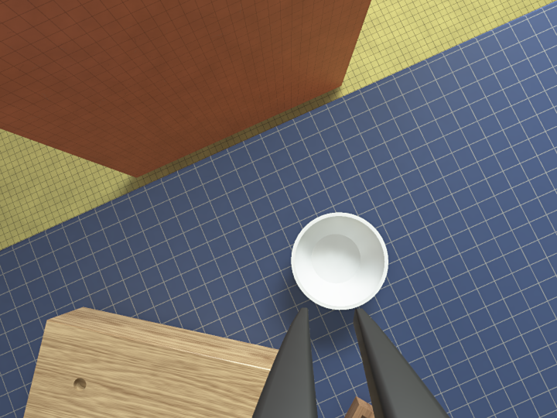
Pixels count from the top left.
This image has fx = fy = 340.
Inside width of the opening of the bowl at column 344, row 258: 2.9 in
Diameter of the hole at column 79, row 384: 0.4 in
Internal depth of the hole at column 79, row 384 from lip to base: 0.3 in
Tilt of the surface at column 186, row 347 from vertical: 1°
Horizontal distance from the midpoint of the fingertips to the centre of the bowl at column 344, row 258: 1.1 in
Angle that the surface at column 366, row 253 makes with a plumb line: 43°
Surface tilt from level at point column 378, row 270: 63°
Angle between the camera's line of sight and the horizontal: 85°
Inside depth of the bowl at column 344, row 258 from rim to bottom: 0.9 in
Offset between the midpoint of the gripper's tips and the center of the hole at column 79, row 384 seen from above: 7.8 in
